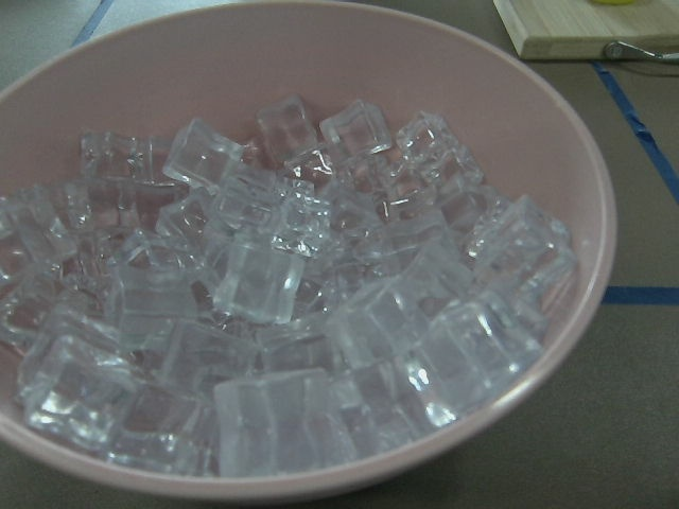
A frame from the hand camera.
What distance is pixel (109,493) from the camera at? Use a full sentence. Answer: Seen from the camera, pixel (109,493) lies at a depth of 18.4 cm.
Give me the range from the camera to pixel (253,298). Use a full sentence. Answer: Along the camera's viewing axis, pixel (253,298) is 18.5 cm out.
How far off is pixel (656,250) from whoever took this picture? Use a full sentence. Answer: Along the camera's viewing axis, pixel (656,250) is 26.1 cm out.
